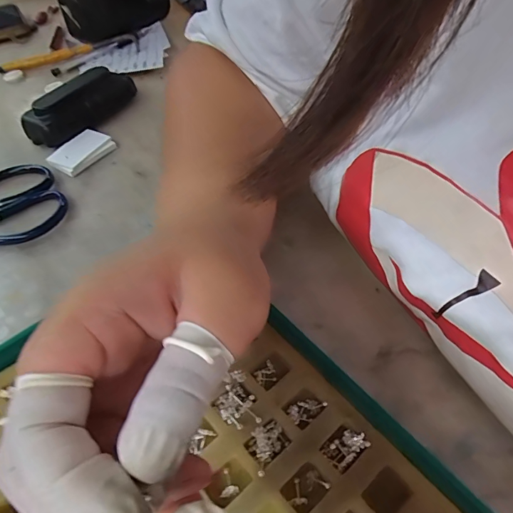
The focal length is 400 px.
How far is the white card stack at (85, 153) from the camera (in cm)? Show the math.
Edge pixels: (56, 169), (107, 135)
True size ≈ 5.3 cm
Size in the image = sqrt((107 - 56)^2 + (169 - 135)^2) = 61 px
Depth = focal length * true size / size in the image = 400 * 5.3 / 61 = 34.8 cm
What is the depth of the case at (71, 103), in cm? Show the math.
Edge pixels: (27, 136), (130, 77)
True size ≈ 11.0 cm
Size in the image = sqrt((130 - 27)^2 + (136 - 77)^2) = 119 px
Depth = focal length * true size / size in the image = 400 * 11.0 / 119 = 37.0 cm
